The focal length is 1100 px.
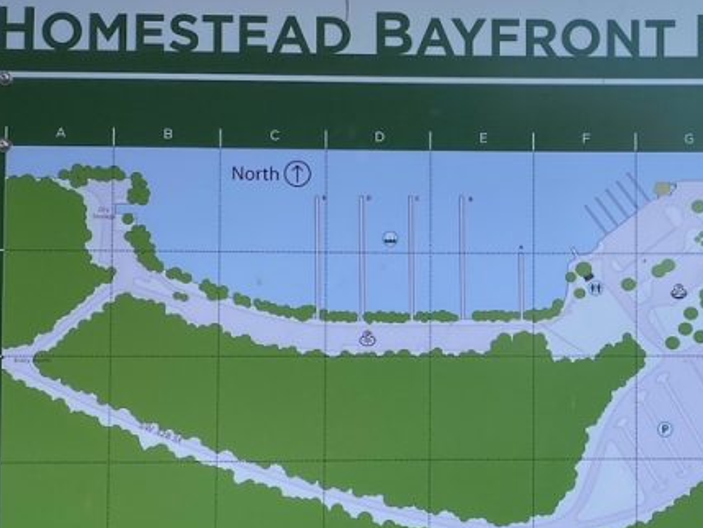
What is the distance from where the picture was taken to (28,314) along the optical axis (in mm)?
2119

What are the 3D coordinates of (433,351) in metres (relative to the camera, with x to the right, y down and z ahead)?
(0.15, 0.16, 2.04)

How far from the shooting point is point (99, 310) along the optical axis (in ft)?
6.93

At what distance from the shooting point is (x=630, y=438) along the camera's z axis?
197 cm

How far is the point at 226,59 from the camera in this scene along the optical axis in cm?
216

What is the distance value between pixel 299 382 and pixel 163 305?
29 cm

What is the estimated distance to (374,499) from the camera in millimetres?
2003

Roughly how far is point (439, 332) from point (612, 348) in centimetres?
32

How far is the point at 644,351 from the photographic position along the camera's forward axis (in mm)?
1996

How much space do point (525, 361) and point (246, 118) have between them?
2.25ft

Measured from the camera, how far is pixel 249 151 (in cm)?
213

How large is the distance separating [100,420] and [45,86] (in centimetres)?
62

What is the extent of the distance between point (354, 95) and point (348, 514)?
77 cm

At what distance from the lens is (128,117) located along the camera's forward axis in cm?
217

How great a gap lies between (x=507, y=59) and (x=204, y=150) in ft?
1.93

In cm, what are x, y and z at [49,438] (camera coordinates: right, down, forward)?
(-54, 32, 207)

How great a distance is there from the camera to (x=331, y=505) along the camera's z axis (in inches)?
79.1

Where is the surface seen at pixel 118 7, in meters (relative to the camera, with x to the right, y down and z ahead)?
(-0.42, -0.47, 2.19)
